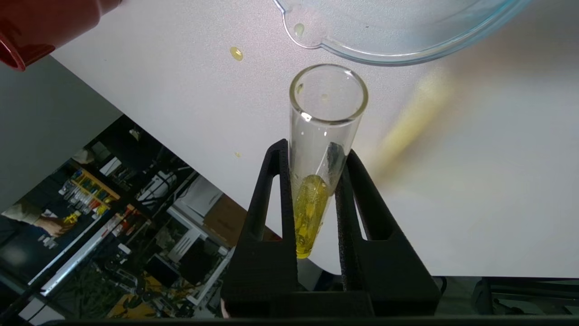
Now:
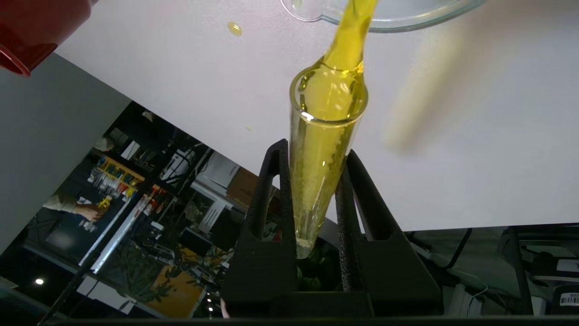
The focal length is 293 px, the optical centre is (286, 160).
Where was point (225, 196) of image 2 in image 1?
[201, 225]
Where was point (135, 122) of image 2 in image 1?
[120, 139]
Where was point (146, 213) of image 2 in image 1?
[115, 233]
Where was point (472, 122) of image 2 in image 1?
[452, 165]
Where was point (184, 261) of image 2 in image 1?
[147, 291]
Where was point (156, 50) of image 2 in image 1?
[156, 65]
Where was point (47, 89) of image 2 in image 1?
[36, 92]
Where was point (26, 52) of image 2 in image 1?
[26, 48]
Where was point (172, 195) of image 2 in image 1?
[145, 217]
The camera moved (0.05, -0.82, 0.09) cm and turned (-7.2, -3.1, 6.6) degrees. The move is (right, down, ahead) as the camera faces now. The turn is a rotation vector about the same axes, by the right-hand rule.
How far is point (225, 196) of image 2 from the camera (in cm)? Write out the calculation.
In image 1: (201, 225)
Lens distortion: small
Without the rotation = (201, 225) rotated by (7.2, 3.1, -6.6) degrees = (225, 195)
Parallax in y = 195 - 196 = -1 px, too small to triangulate
Estimated depth ≈ 268.1 cm
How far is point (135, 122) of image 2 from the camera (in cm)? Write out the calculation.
In image 1: (120, 139)
Lens distortion: small
Without the rotation = (120, 139) rotated by (7.2, 3.1, -6.6) degrees = (135, 121)
Parallax in y = 121 - 122 = -1 px, too small to triangulate
Estimated depth ≈ 159.7 cm
